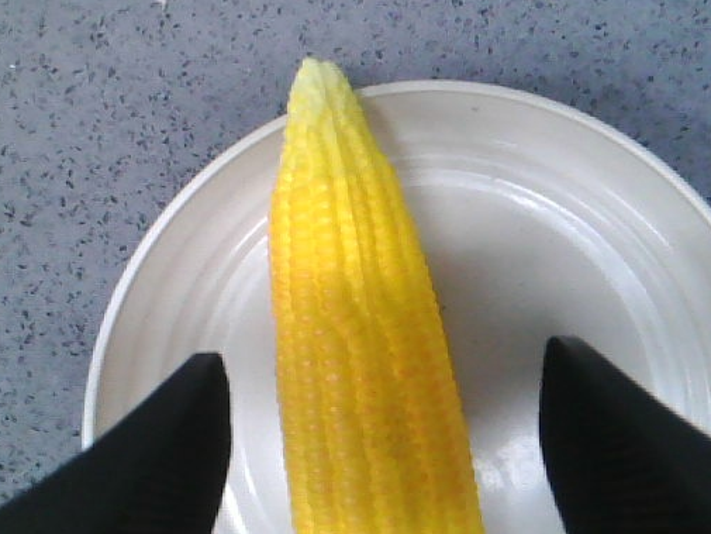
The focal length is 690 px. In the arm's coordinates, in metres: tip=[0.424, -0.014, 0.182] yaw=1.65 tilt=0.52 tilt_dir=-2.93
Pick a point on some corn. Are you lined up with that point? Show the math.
Corn: at (375, 429)
Where the gripper would land: (393, 367)
Gap right in the image ≈ -0.004 m
Gap up in the image ≈ -0.015 m
Image right, in the arm's axes = (cos(yaw), sin(yaw)) = (cos(1.65), sin(1.65)) = (-0.079, 0.997)
Image up, in the arm's axes = (-sin(yaw), cos(yaw)) = (-0.997, -0.079)
Move = gap right × image right + gap up × image up = -0.004 × (-0.079, 0.997) + (-0.015) × (-0.997, -0.079) = (0.015, -0.003) m
New position = tip + move = (0.424, -0.014) + (0.015, -0.003) = (0.439, -0.017) m
Distance to move = √(0.015² + (-0.003)²) = 0.015 m
Lined up (within 0.02 m)? 0.015 < 0.02, so yes
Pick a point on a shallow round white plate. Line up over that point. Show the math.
Shallow round white plate: at (559, 230)
Where the gripper would land: (393, 367)
Gap right in the image ≈ 0.050 m
Gap up in the image ≈ 0.038 m
Image right, in the arm's axes = (cos(yaw), sin(yaw)) = (cos(1.65), sin(1.65)) = (-0.079, 0.997)
Image up, in the arm's axes = (-sin(yaw), cos(yaw)) = (-0.997, -0.079)
Move = gap right × image right + gap up × image up = 0.050 × (-0.079, 0.997) + 0.038 × (-0.997, -0.079) = (-0.042, 0.047) m
New position = tip + move = (0.424, -0.014) + (-0.042, 0.047) = (0.382, 0.033) m
Distance to move = √((-0.042)² + 0.047²) = 0.063 m
Lined up to begin with (within 0.02 m)? 0.063 ≥ 0.02, so no
